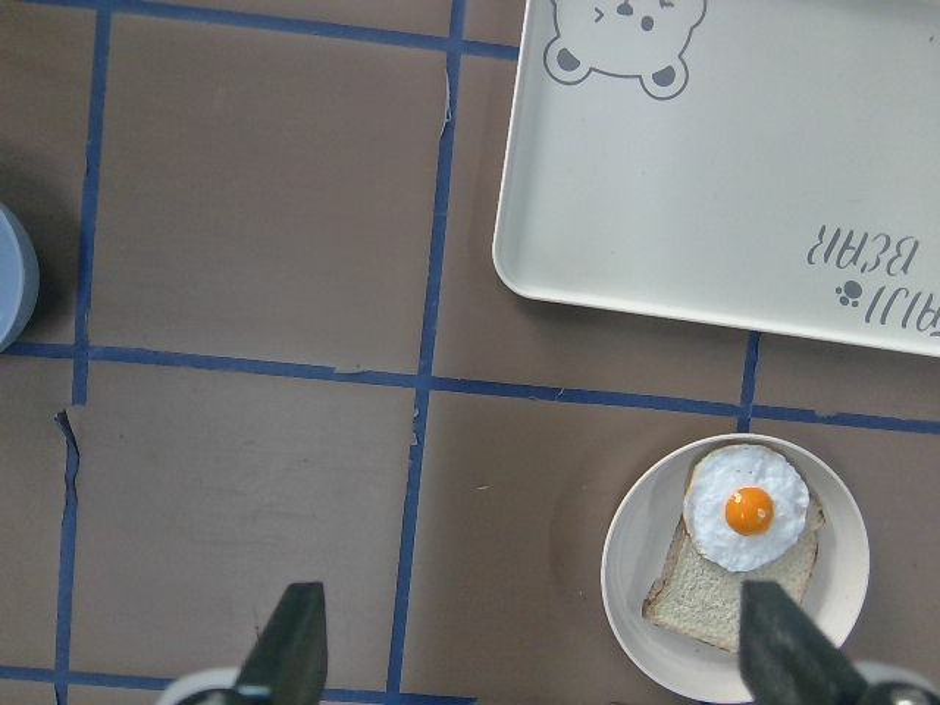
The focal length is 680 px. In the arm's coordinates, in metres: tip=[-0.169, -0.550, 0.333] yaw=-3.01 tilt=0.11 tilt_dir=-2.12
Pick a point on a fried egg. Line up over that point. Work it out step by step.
Fried egg: pixel (745, 503)
Spot straight below the gripper: (462, 423)
Error right in the picture ≈ 0.195 m
Error up in the picture ≈ -0.059 m
Picture right, in the arm's axes = (cos(yaw), sin(yaw)) = (cos(-3.01), sin(-3.01)) = (-0.991, -0.131)
Picture up, in the arm's axes = (-sin(yaw), cos(yaw)) = (0.131, -0.991)
Move = error right × picture right + error up × picture up = 0.195 × (-0.991, -0.131) + (-0.059) × (0.131, -0.991) = (-0.201, 0.033) m
New position = tip + move = (-0.169, -0.550) + (-0.201, 0.033) = (-0.370, -0.517) m
Distance to move = √((-0.201)² + 0.033²) = 0.204 m
Lined up before the move (within 0.02 m)? 0.204 ≥ 0.02, so no
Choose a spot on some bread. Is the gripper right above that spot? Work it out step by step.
Bread: pixel (693, 601)
Spot straight below the gripper: (462, 423)
Error right in the picture ≈ 0.164 m
Error up in the picture ≈ -0.135 m
Picture right, in the arm's axes = (cos(yaw), sin(yaw)) = (cos(-3.01), sin(-3.01)) = (-0.991, -0.131)
Picture up, in the arm's axes = (-sin(yaw), cos(yaw)) = (0.131, -0.991)
Move = error right × picture right + error up × picture up = 0.164 × (-0.991, -0.131) + (-0.135) × (0.131, -0.991) = (-0.180, 0.112) m
New position = tip + move = (-0.169, -0.550) + (-0.180, 0.112) = (-0.349, -0.438) m
Distance to move = √((-0.180)² + 0.112²) = 0.212 m
Lined up (within 0.02 m)? 0.212 ≥ 0.02, so no
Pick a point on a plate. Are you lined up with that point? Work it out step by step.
Plate: pixel (699, 671)
Spot straight below the gripper: (462, 423)
Error right in the picture ≈ 0.172 m
Error up in the picture ≈ -0.192 m
Picture right, in the arm's axes = (cos(yaw), sin(yaw)) = (cos(-3.01), sin(-3.01)) = (-0.991, -0.131)
Picture up, in the arm's axes = (-sin(yaw), cos(yaw)) = (0.131, -0.991)
Move = error right × picture right + error up × picture up = 0.172 × (-0.991, -0.131) + (-0.192) × (0.131, -0.991) = (-0.196, 0.168) m
New position = tip + move = (-0.169, -0.550) + (-0.196, 0.168) = (-0.365, -0.382) m
Distance to move = √((-0.196)² + 0.168²) = 0.258 m
Lined up (within 0.02 m)? 0.258 ≥ 0.02, so no
